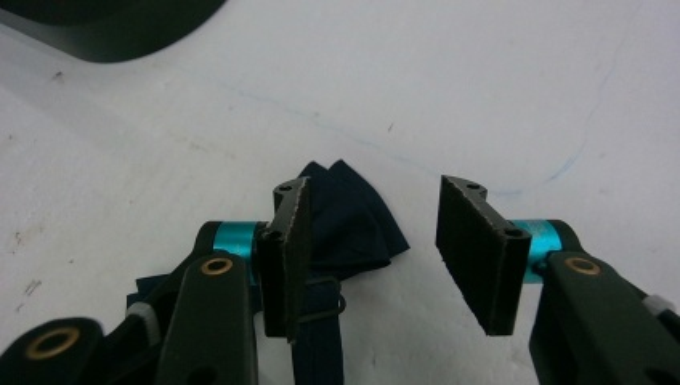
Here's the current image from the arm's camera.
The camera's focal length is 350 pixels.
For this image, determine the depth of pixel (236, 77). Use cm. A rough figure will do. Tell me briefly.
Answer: From the lens, pixel (236, 77) is about 20 cm away.
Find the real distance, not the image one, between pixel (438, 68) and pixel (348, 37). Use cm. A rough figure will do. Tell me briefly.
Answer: The straight-line distance between pixel (438, 68) and pixel (348, 37) is 5 cm.
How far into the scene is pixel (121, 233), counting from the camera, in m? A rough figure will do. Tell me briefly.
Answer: In this image, the depth of pixel (121, 233) is roughly 0.17 m.
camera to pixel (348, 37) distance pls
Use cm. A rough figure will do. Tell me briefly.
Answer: Measured from the camera, pixel (348, 37) is 19 cm away.
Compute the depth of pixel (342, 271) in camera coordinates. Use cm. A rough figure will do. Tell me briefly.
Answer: Pixel (342, 271) lies at roughly 13 cm from the camera.
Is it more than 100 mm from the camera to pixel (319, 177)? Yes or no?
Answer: yes
